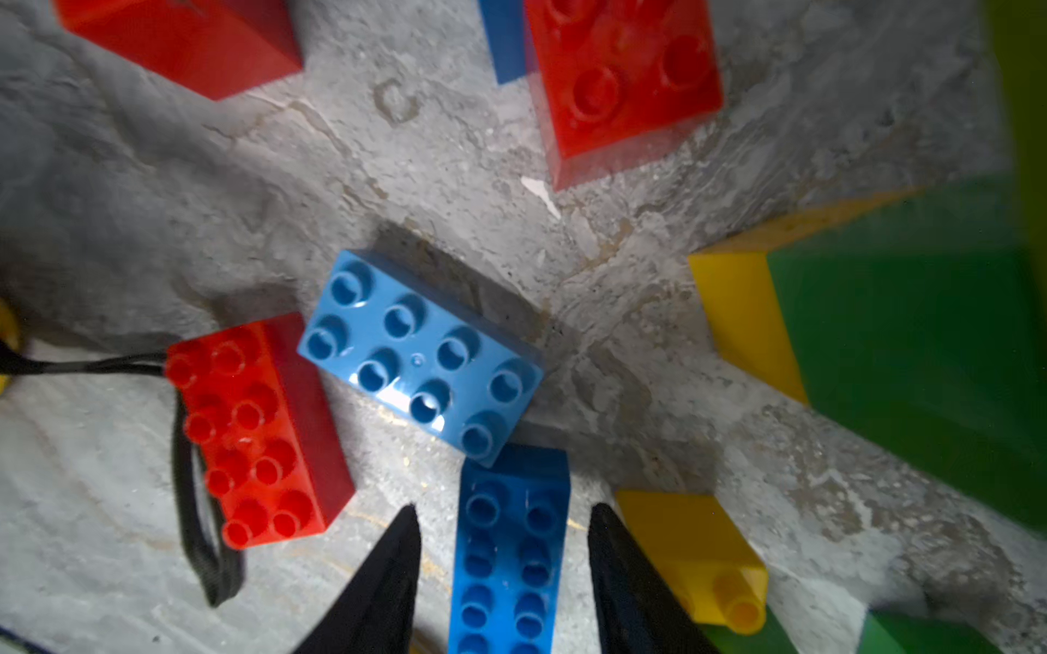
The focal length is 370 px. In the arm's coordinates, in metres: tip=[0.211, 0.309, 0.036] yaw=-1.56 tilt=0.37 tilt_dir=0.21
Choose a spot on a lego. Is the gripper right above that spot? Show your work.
Lego: pixel (419, 356)
Going straight down, the gripper lands at: (512, 508)
Gap right in the picture ≈ -0.026 m
Gap up in the picture ≈ 0.040 m
Picture right, in the arm's axes = (cos(yaw), sin(yaw)) = (cos(-1.56), sin(-1.56)) = (0.011, -1.000)
Picture up, in the arm's axes = (-sin(yaw), cos(yaw)) = (1.000, 0.011)
Move = gap right × picture right + gap up × picture up = -0.026 × (0.011, -1.000) + 0.040 × (1.000, 0.011) = (0.040, 0.026) m
Target = tip + move = (0.211, 0.309) + (0.040, 0.026) = (0.251, 0.335) m
Distance to move = √(0.040² + 0.026²) = 0.048 m
Lined up (within 0.02 m)? 0.048 ≥ 0.02, so no
